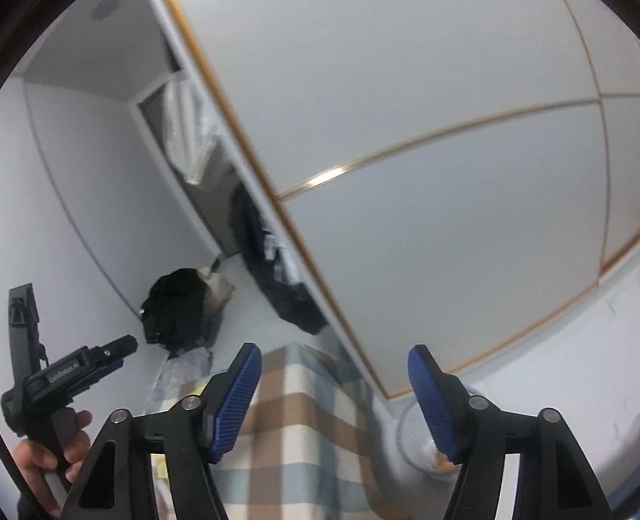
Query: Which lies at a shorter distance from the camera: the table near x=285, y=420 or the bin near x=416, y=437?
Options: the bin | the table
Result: the table
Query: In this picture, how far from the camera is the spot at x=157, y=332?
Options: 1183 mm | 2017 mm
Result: 1183 mm
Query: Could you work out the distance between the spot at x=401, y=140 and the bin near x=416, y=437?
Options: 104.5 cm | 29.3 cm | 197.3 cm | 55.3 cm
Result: 55.3 cm
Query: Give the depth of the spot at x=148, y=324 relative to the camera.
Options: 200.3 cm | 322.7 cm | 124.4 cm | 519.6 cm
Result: 124.4 cm
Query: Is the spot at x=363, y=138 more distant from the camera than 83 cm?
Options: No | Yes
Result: No
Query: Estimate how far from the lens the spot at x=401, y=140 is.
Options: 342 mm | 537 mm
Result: 342 mm
